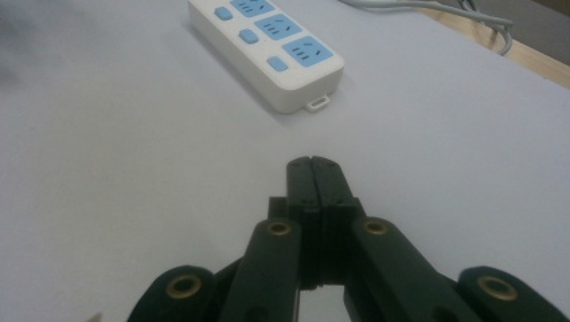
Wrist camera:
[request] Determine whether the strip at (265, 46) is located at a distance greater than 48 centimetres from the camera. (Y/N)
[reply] N
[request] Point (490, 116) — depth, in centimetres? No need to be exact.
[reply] It's roughly 27 centimetres from the lens.
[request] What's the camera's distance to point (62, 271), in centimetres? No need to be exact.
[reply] Point (62, 271) sits about 17 centimetres away.
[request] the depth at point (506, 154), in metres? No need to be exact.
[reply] Somewhere near 0.25 metres.
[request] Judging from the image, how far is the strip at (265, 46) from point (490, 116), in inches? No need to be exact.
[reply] Roughly 9 inches.
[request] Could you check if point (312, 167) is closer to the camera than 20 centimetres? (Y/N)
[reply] Y
